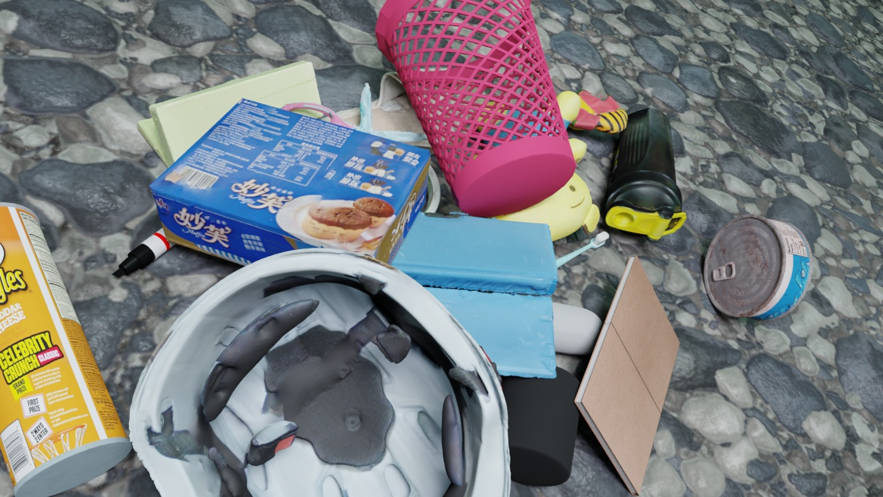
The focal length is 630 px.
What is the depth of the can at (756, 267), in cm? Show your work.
Opposite edges: (702, 267), (810, 266)
Real size across the line of sight ≈ 13.5 cm
Size in the image = sqrt((810 - 702)^2 + (267 - 266)^2) = 108 px
Distance from the camera = focal length * real size / size in the image = 630 * 13.5 / 108 = 78.8 cm
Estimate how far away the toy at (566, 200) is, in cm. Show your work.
Opposite edges: (575, 92), (511, 221)
Real size across the line of sight ≈ 17.7 cm
Size in the image = sqrt((575 - 511)^2 + (221 - 92)^2) = 144 px
Distance from the camera = focal length * real size / size in the image = 630 * 17.7 / 144 = 77.4 cm
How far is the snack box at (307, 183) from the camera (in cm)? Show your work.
Opposite edges: (170, 163), (408, 229)
Real size across the line of sight ≈ 23.0 cm
Size in the image = sqrt((408 - 170)^2 + (229 - 163)^2) = 247 px
Distance from the camera = focal length * real size / size in the image = 630 * 23.0 / 247 = 58.7 cm
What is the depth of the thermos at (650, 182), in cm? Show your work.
Opposite edges: (634, 111), (657, 240)
Real size across the line of sight ≈ 17.8 cm
Size in the image = sqrt((657 - 634)^2 + (240 - 111)^2) = 131 px
Distance from the camera = focal length * real size / size in the image = 630 * 17.8 / 131 = 85.6 cm
